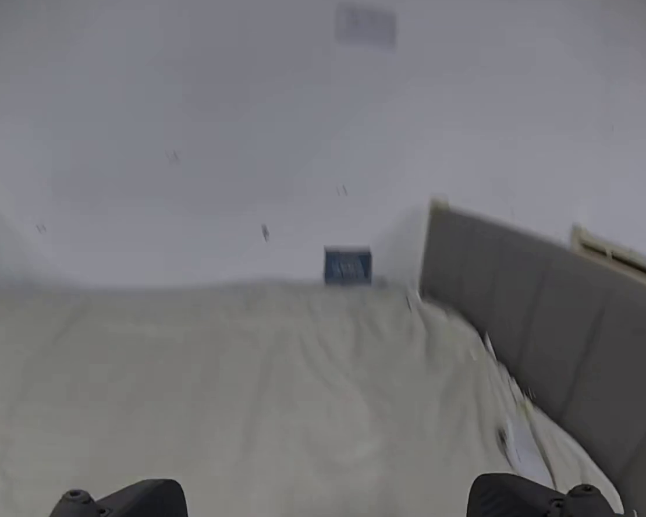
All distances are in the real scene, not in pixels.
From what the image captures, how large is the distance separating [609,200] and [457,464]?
169.8 centimetres

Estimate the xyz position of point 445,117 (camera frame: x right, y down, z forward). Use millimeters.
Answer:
(453, -554, 1158)

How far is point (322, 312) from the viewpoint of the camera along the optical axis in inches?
35.83

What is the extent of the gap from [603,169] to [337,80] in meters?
1.356

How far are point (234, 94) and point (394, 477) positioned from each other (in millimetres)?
1192

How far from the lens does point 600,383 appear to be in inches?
14.07

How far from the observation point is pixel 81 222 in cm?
109.3

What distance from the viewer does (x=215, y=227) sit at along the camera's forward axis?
1169 mm

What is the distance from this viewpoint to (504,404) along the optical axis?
50.1cm

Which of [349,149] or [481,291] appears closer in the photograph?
[481,291]

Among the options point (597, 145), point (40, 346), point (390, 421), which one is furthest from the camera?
point (597, 145)

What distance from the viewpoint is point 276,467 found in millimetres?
396

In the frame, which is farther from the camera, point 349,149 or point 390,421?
point 349,149

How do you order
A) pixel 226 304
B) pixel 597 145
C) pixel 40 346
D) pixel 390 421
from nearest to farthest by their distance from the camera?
pixel 390 421, pixel 40 346, pixel 226 304, pixel 597 145

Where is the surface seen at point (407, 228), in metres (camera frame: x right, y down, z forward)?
(0.319, -0.121, 1.247)

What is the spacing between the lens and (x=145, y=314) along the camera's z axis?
886 mm

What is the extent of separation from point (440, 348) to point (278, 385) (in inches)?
14.78

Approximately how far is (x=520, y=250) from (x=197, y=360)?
0.729 m

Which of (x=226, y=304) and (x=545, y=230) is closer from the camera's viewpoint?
(x=226, y=304)

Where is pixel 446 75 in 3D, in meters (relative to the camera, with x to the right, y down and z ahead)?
(0.454, -0.724, 1.116)

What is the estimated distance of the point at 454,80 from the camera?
1.122 meters

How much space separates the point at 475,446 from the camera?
16.50 inches

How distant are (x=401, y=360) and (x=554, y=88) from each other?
1417 millimetres
